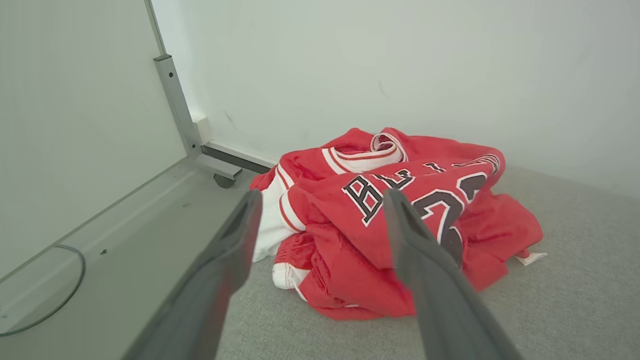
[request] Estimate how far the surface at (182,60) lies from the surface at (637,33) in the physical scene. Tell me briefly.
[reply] Looks like 968 mm.
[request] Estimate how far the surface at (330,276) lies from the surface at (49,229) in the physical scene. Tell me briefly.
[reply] Looks like 696 mm.
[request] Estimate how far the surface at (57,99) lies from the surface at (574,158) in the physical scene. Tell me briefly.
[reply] Looks like 995 mm.
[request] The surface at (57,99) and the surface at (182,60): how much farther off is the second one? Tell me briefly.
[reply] Roughly 273 mm.
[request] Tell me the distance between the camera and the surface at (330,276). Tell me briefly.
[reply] That's 239 mm.
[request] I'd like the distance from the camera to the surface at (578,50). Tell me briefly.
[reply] 451 mm or so.
